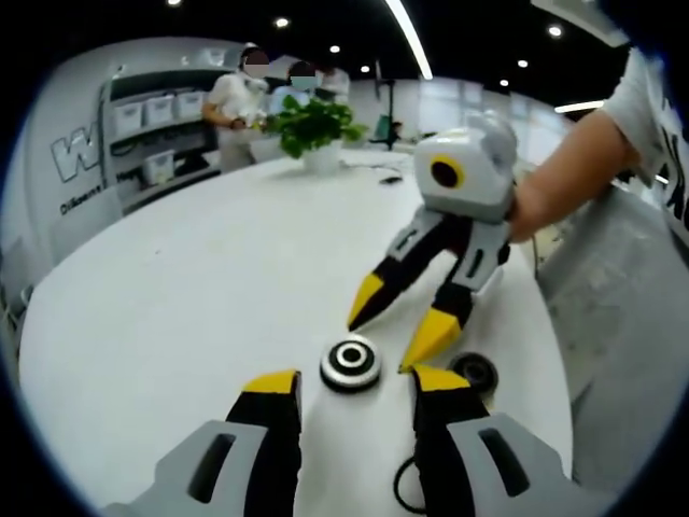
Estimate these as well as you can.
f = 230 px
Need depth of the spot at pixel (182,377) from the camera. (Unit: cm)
13.0 cm
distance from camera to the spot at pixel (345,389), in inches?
5.4 in
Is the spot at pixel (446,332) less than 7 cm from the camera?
no
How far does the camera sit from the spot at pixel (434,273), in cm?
26.0 cm
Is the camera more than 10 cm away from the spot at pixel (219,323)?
yes
